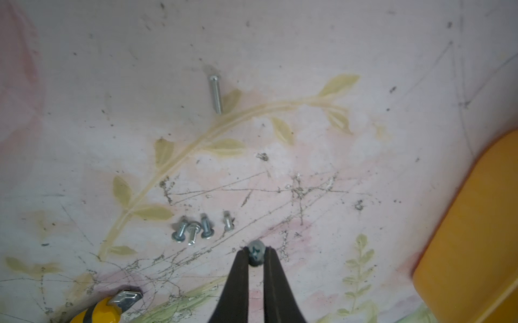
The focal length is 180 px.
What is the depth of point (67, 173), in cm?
12.5
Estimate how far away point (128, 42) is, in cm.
10.0
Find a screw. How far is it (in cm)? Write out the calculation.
Location: (207, 233)
Opposite edges: (207, 218), (207, 238)
Size in the image = 238 - 218 = 20 px
True size: about 1.7 cm
Depth = focal length * true size / size in the image = 180 * 1.7 / 20 = 15.3 cm
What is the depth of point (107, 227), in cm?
14.7
